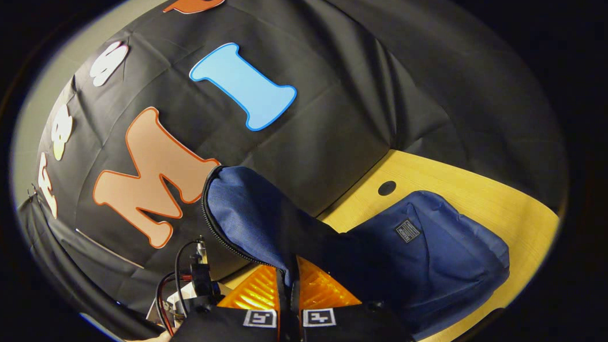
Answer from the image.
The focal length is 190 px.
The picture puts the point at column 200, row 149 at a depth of 0.394 m.
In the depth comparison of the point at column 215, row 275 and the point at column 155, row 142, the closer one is the point at column 155, row 142.
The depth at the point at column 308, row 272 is 0.102 m.
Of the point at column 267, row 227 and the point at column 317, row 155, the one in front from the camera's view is the point at column 267, row 227.
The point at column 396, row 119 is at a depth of 0.536 m.
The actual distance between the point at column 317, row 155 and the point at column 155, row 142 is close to 0.429 m.
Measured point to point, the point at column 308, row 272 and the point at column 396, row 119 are 0.593 m apart.
